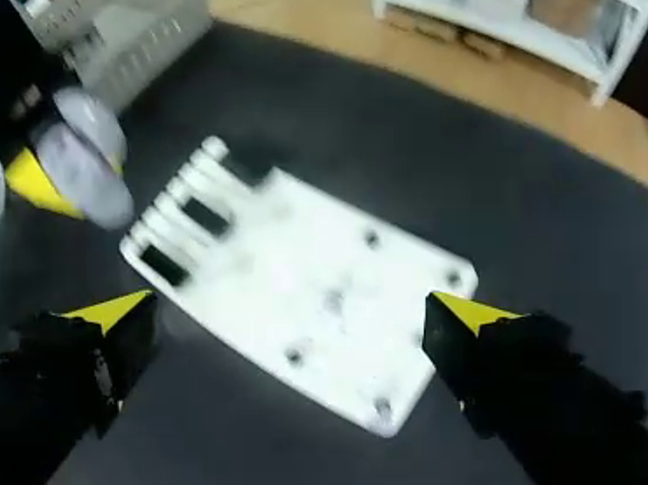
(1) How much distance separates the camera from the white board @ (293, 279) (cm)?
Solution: Looks like 32 centimetres.
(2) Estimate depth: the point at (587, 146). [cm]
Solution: Roughly 120 centimetres.
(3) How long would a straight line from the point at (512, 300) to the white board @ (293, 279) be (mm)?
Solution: The distance is about 195 millimetres.
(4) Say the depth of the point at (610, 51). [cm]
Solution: Close to 118 centimetres.
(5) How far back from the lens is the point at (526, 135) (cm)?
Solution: Close to 36 centimetres.
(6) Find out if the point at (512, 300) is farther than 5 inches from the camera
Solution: yep
